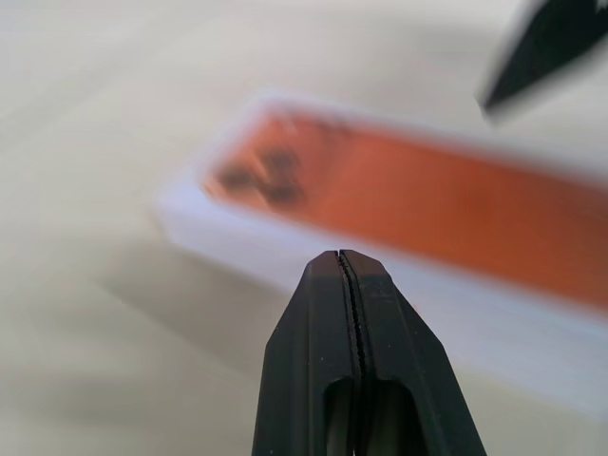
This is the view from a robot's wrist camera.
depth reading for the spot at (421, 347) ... 6 cm
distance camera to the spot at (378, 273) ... 8 cm
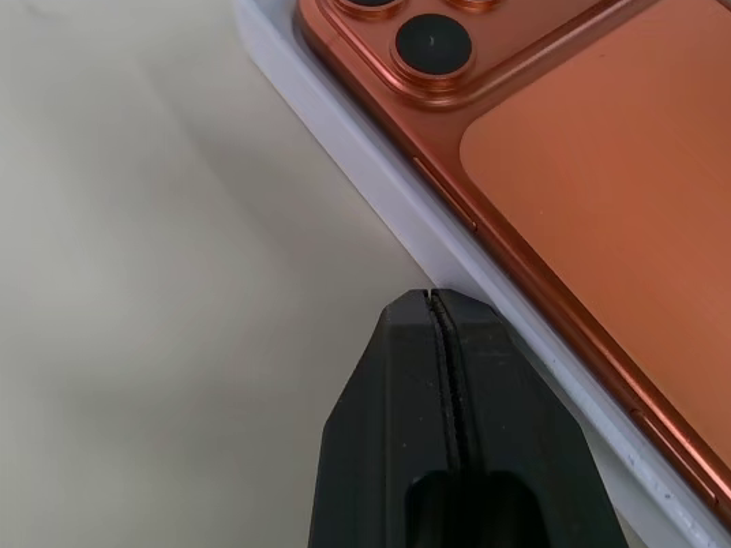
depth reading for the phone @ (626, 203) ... 9 cm
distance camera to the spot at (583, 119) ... 9 cm
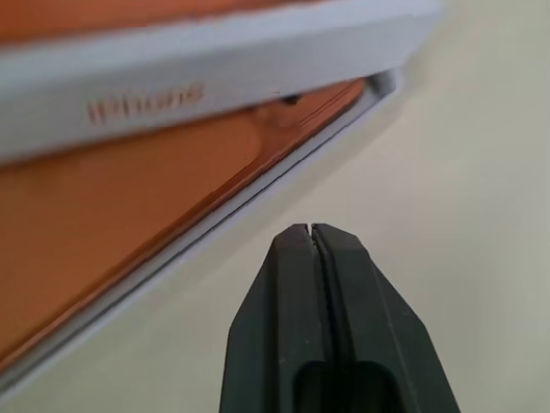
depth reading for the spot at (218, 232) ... 14 cm
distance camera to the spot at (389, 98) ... 17 cm
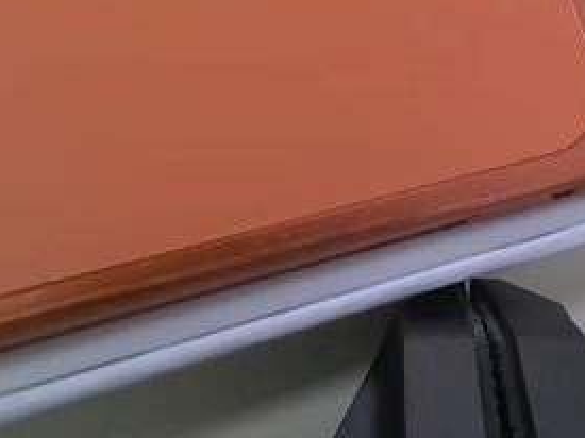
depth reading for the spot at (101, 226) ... 8 cm
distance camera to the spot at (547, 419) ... 7 cm
